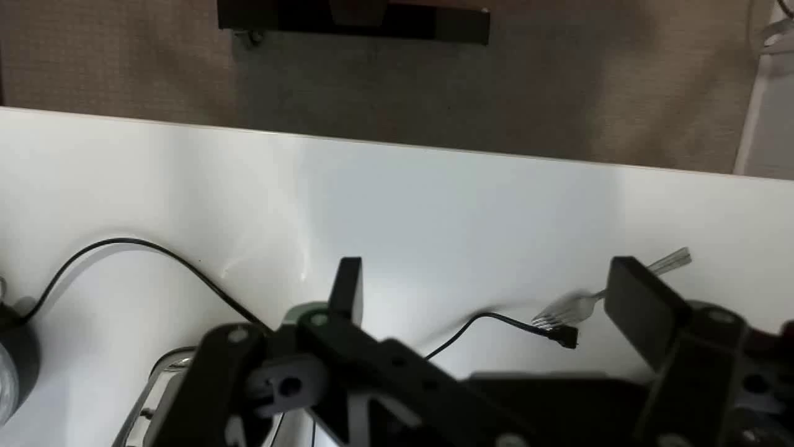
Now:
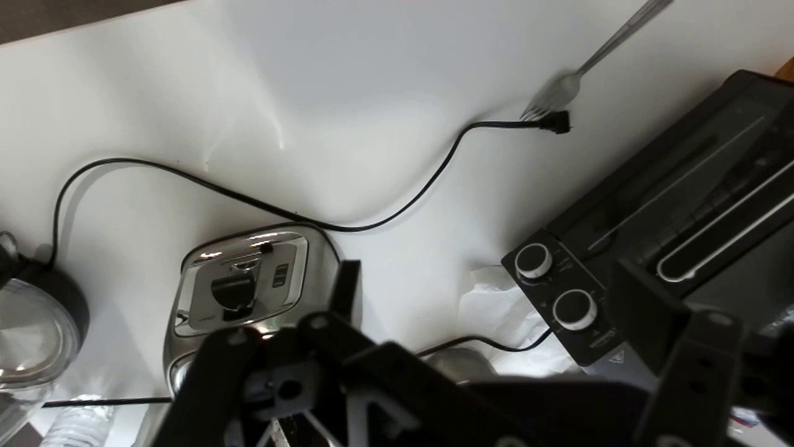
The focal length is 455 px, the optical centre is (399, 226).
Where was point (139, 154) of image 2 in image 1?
[166, 244]
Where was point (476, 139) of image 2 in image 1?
[486, 328]
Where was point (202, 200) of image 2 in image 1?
[204, 303]
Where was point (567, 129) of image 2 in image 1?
[573, 345]
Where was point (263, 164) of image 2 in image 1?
[277, 288]
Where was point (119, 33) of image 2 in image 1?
[199, 139]
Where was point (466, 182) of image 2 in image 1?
[463, 364]
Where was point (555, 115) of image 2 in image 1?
[565, 329]
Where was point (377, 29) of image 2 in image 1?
[426, 206]
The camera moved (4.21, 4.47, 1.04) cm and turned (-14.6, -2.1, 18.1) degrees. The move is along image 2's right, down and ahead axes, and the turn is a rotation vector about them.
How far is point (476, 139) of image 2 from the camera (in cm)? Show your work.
In image 1: (486, 328)
Lens distortion: small
With the camera's turn undone = (486, 328) rotated by (14.6, 2.1, -18.1) degrees = (511, 178)
Disparity in y = 178 - 139 = 39 px
Pixels from centre = 178 - 226 = -48 px
Depth = (focal length × move down - pixels from centre × move ahead) / disparity = (455 × 4.47 - (-48) × 1.04) / 39 = (2033.85 - (-49.92)) / 39 = 2083.77 / 39 = 53.4 cm
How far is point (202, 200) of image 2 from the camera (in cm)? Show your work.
In image 1: (204, 303)
Lens distortion: small
With the camera's turn undone = (204, 303) rotated by (14.6, 2.1, -18.1) degrees = (242, 240)
Disparity in x = 242 - 202 = 40 px
Pixels from centre = 242 - 399 = -157 px
Depth = (focal length × move right - pixels from centre × move ahead) / disparity = (455 × 4.21 - (-157) × 1.04) / 40 = (1915.55 - (-163.28)) / 40 = 2078.83 / 40 = 52.0 cm
